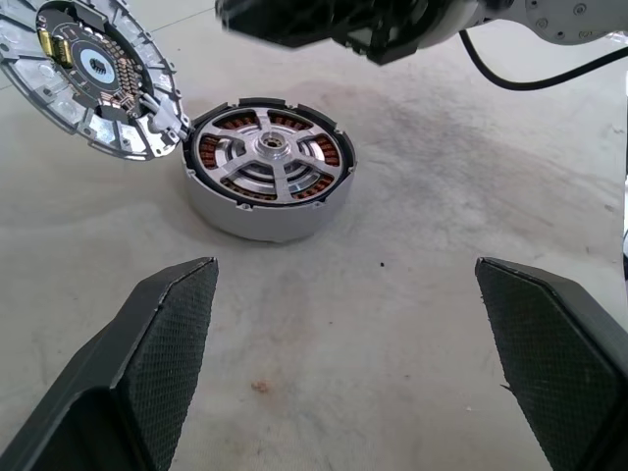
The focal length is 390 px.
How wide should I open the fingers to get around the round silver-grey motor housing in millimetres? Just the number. 93
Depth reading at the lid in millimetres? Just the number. 159
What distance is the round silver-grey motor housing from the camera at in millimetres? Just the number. 217
